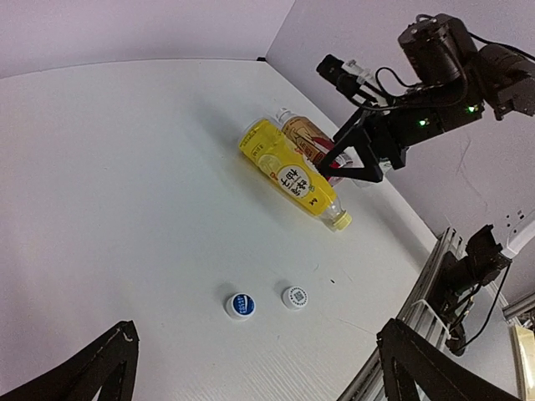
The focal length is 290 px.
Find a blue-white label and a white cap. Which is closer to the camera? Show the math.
Blue-white label: pixel (242, 304), depth ~ 29.3 cm
White cap: pixel (294, 296), depth ~ 33.0 cm
Compare the depths: 29.3 < 33.0
Closer: blue-white label
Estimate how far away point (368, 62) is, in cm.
64.2
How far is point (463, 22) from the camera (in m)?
0.443
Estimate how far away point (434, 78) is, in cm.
22.5
